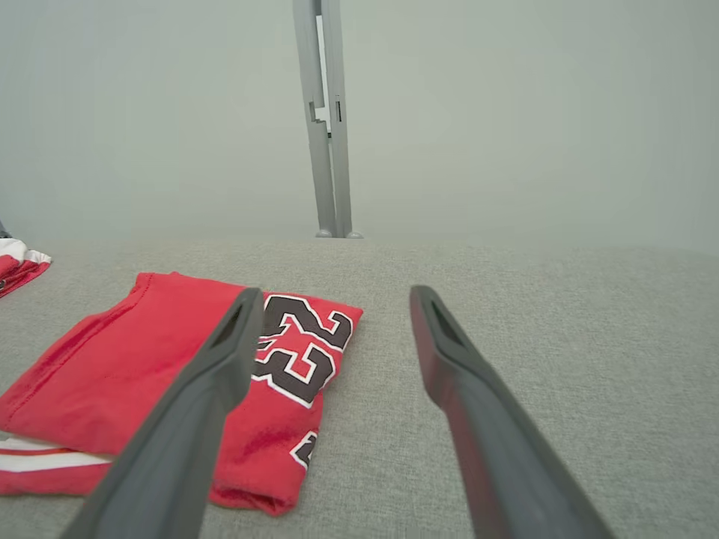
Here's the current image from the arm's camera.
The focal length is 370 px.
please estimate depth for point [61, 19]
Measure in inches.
Roughly 26.5 inches from the viewpoint.
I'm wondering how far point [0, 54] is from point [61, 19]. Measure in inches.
roughly 8.1 inches
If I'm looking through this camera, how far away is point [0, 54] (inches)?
It's roughly 28.5 inches from the lens.
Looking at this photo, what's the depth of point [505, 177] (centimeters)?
That's 70.6 centimeters.
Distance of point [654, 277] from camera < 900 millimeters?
yes
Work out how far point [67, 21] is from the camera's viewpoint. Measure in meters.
Roughly 0.674 meters from the viewpoint.
